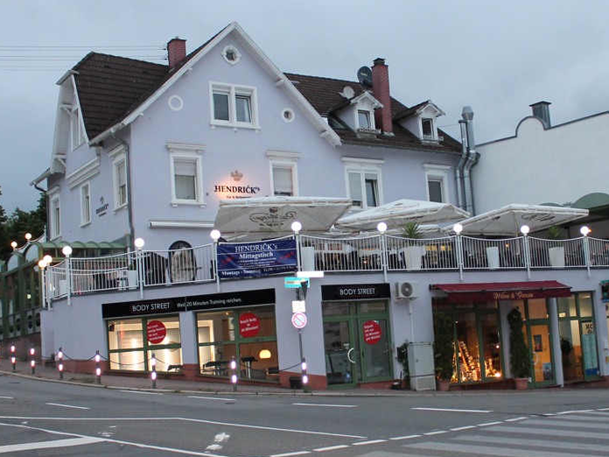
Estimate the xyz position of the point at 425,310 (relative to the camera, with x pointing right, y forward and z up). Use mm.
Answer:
(3698, 24039, -2493)

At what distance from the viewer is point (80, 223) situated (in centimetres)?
3372

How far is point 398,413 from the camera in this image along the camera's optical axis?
15.5 metres

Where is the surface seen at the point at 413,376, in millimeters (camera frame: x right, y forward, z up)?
(3141, 22694, -4249)

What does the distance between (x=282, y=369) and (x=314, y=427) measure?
8637 mm

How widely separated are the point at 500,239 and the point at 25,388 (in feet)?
51.0

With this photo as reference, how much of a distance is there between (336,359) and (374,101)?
1535 centimetres

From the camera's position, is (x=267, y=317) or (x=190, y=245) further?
(x=190, y=245)

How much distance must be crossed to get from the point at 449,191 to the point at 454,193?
0.41 metres

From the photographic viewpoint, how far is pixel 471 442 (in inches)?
455

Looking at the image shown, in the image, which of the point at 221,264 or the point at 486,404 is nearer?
the point at 486,404

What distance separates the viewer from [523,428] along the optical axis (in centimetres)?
1291

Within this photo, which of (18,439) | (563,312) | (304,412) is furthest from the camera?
(563,312)

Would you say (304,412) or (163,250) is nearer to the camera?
(304,412)

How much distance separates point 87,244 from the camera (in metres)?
28.7

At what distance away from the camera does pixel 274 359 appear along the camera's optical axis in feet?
74.0

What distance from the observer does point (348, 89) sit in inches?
1464

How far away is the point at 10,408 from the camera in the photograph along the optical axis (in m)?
17.2

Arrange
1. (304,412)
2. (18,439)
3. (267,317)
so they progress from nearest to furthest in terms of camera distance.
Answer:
1. (18,439)
2. (304,412)
3. (267,317)

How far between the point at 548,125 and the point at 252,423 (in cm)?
2915

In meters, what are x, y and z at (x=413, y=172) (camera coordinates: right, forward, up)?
(4.88, 35.47, 2.49)

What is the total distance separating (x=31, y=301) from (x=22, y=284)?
40.3 inches

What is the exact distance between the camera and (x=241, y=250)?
22.8 meters
